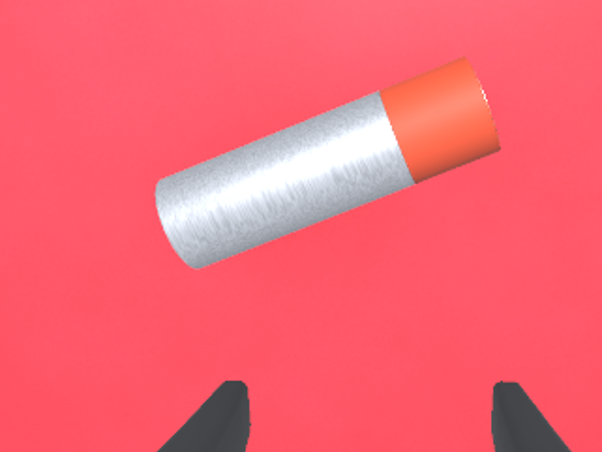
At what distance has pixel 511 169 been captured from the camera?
16.6 centimetres

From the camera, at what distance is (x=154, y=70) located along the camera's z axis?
168 mm

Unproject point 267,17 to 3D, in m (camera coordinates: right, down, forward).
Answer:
(-0.007, -0.045, 0.162)

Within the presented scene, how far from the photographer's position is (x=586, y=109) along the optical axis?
0.160m

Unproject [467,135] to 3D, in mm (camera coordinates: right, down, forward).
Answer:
(33, -18, 144)

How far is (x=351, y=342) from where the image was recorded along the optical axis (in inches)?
7.15

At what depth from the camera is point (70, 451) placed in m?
0.198

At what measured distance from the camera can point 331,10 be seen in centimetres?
16.0

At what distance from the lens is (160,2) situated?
0.163 meters

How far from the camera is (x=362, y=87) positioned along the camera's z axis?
164mm

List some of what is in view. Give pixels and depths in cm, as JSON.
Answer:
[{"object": "battery", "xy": [327, 165], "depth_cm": 14.8}]
